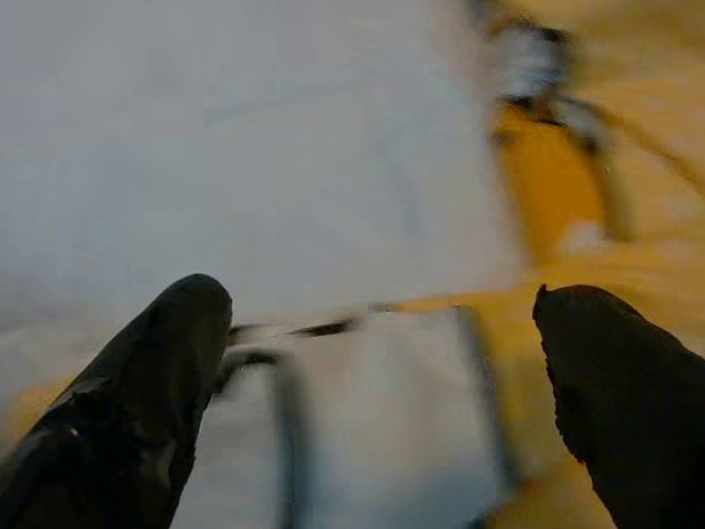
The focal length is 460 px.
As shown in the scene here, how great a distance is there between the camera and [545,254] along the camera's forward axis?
19.1 cm

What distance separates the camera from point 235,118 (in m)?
0.226

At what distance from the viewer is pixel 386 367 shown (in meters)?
0.154

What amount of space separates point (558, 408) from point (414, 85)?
0.189 m

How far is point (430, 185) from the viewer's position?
21.3 centimetres

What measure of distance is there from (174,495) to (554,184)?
186 millimetres

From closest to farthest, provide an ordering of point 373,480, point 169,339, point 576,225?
point 169,339 < point 373,480 < point 576,225

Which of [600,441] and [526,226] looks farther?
[526,226]

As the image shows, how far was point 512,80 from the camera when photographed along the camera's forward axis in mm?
222

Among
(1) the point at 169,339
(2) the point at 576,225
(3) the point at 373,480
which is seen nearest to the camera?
(1) the point at 169,339

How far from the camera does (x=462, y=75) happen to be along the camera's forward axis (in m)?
0.240

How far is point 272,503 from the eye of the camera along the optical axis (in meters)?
0.151

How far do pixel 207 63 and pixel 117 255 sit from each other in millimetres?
111

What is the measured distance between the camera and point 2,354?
0.664 ft

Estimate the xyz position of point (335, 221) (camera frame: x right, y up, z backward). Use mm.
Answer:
(-8, 19, -206)

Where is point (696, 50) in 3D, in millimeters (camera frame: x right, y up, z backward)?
(154, 95, -208)

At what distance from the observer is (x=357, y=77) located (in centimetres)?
23.8

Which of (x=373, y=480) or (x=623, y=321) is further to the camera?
(x=373, y=480)

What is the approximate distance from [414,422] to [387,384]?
1.4 centimetres

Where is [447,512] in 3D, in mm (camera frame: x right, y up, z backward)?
(29, -75, -142)

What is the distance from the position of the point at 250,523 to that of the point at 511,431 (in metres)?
0.090

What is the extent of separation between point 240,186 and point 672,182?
0.184m

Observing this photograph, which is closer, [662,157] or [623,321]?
[623,321]
